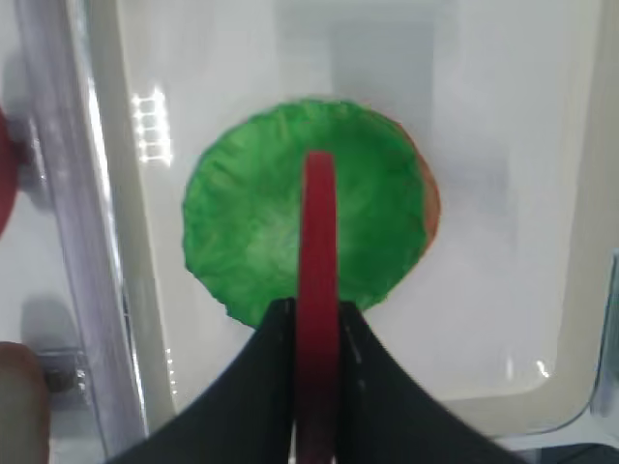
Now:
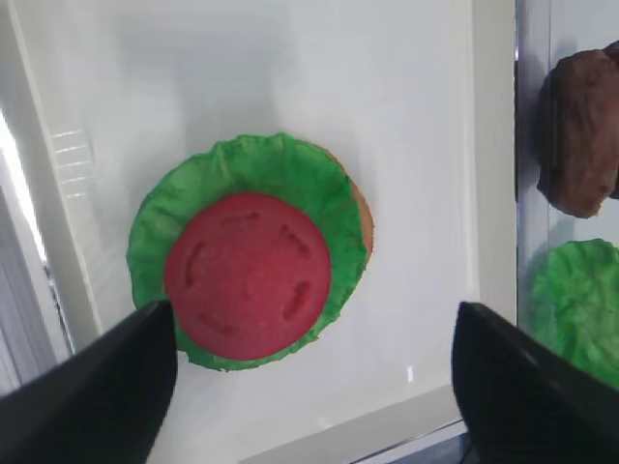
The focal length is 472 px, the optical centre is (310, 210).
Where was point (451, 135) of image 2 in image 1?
[551, 121]
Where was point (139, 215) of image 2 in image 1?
[197, 167]
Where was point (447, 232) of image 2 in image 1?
[530, 230]
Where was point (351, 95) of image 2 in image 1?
[435, 65]
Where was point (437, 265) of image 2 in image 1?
[513, 264]
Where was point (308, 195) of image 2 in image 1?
[368, 169]
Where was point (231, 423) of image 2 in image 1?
hidden
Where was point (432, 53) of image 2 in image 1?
[541, 23]
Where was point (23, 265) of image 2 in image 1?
[98, 200]
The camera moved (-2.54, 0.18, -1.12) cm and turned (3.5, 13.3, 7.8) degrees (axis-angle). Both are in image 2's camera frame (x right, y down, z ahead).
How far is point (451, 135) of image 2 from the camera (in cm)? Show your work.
In image 1: (551, 121)
Lens distortion: small
With the camera's turn undone = (551, 121) rotated by (-3.5, -13.3, -7.8) degrees = (413, 135)
Shift in x = 413 − 451 = -38 px
Pixels from centre = 413 − 310 = 103 px
Depth = (focal length × move right − pixels from centre × move ahead) / shift = (472 × (-2.54) − 103 × (-1.12)) / (-38) = (-1198.88 − (-115.36)) / (-38) = -1083.52 / (-38) = 28.5 cm
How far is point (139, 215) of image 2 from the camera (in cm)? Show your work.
In image 1: (197, 167)
Lens distortion: small
With the camera's turn undone = (197, 167) rotated by (-3.5, -13.3, -7.8) degrees = (69, 218)
Shift in x = 69 − 139 = -70 px
Pixels from centre = 69 − 310 = -241 px
Depth = (focal length × move right − pixels from centre × move ahead) / shift = (472 × (-2.54) − (-241) × (-1.12)) / (-70) = (-1198.88 − 269.92) / (-70) = -1468.8 / (-70) = 21.0 cm
